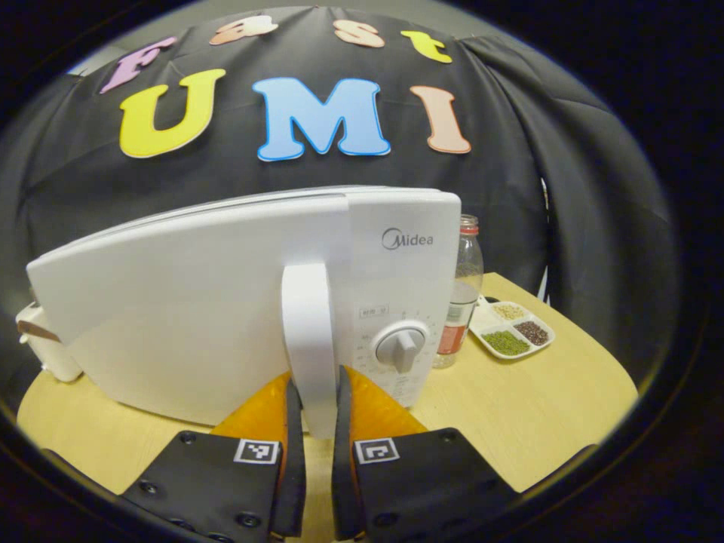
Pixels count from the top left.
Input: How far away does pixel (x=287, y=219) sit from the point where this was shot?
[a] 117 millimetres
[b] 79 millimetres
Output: [a] 117 millimetres
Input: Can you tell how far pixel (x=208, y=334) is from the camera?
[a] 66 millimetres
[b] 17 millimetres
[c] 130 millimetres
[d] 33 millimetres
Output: [c] 130 millimetres
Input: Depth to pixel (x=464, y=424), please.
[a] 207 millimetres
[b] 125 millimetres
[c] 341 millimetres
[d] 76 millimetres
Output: [a] 207 millimetres
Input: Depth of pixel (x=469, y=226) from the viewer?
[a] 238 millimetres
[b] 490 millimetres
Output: [a] 238 millimetres
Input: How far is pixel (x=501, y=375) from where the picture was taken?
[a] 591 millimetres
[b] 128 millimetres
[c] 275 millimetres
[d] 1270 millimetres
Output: [c] 275 millimetres
